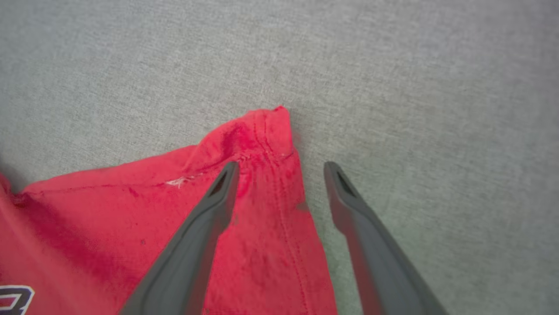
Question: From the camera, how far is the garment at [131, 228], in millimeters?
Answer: 138 mm

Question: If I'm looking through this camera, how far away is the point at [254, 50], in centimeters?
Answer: 13.7 cm

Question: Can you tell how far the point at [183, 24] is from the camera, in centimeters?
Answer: 14.7 cm

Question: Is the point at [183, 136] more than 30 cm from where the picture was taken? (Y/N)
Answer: N

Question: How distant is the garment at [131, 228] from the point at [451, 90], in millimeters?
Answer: 216 mm

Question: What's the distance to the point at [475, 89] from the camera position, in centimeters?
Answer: 12.0 cm

